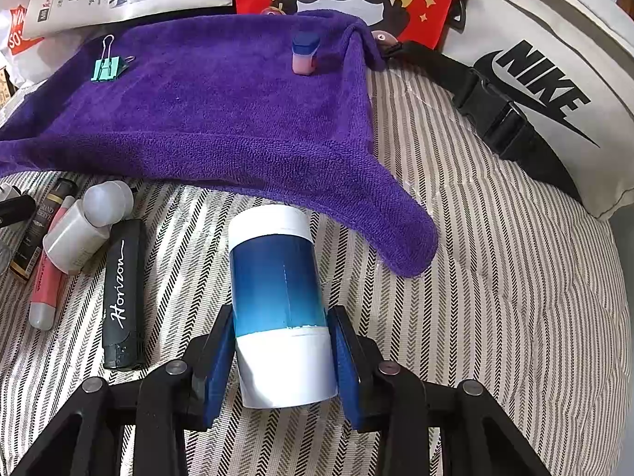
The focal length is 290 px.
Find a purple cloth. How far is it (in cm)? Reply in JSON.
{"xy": [208, 106], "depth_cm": 19.2}
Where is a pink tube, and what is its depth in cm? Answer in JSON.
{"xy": [44, 299], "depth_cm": 11.5}
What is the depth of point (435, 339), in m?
0.117
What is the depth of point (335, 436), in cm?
9.9
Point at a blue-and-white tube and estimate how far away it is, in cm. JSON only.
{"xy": [283, 341], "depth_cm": 8.8}
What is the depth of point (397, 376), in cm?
7.2
